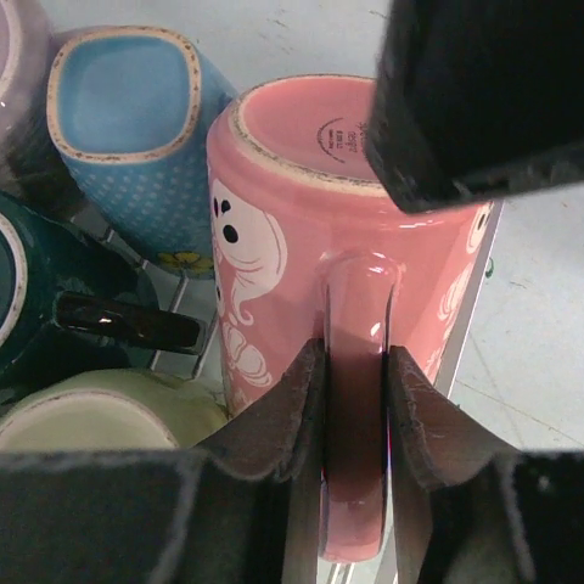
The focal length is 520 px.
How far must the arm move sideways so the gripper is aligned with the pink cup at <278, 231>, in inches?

left by 0.8 inches

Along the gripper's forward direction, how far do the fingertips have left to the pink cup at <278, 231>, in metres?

0.014 metres

